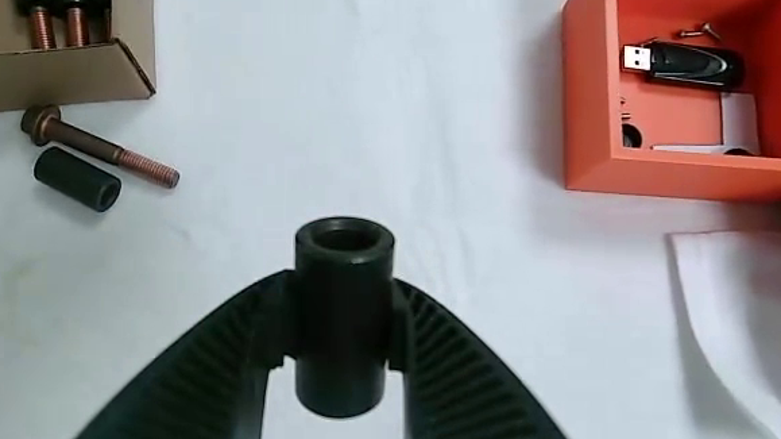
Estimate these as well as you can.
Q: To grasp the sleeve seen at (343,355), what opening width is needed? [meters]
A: about 0.021 meters
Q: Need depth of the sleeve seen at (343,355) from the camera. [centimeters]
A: about 13.2 centimeters
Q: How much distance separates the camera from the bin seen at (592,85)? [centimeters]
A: about 27.5 centimeters
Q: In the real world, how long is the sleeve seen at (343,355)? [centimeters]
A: about 4.6 centimeters
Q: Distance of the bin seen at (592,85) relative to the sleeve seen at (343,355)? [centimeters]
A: about 19.9 centimeters
